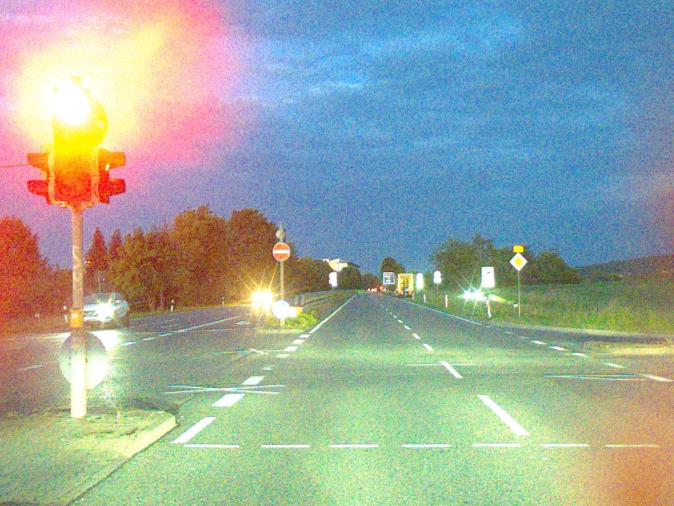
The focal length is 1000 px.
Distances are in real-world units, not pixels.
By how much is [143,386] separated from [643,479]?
10011 mm

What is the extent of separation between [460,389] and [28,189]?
7500 mm

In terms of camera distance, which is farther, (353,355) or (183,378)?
(353,355)

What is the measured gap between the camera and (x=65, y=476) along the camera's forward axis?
8098 mm

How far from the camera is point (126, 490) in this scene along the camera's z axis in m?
7.68

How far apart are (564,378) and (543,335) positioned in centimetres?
1625

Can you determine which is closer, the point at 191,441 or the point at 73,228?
the point at 191,441

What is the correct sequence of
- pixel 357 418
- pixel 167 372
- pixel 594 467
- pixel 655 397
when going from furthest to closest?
pixel 167 372 → pixel 655 397 → pixel 357 418 → pixel 594 467

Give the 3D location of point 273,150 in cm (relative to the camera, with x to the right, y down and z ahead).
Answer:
(-218, -338, 3491)

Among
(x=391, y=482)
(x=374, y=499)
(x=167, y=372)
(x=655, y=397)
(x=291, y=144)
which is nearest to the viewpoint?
(x=374, y=499)

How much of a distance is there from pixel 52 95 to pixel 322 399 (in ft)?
19.1

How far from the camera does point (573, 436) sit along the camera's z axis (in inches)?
408

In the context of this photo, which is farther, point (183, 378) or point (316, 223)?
point (316, 223)

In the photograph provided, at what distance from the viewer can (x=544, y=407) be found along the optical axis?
12995mm

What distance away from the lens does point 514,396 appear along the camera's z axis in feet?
46.9

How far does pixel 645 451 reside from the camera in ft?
30.9

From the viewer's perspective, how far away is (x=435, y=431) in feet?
35.4

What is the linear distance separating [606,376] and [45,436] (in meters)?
11.2

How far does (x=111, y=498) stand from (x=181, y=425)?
3.84m

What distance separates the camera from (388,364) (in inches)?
807

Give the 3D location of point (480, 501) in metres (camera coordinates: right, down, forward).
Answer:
(1.04, 1.72, 7.16)

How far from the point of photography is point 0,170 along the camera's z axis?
1413 inches

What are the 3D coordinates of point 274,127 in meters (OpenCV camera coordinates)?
(-2.14, -4.12, 34.77)
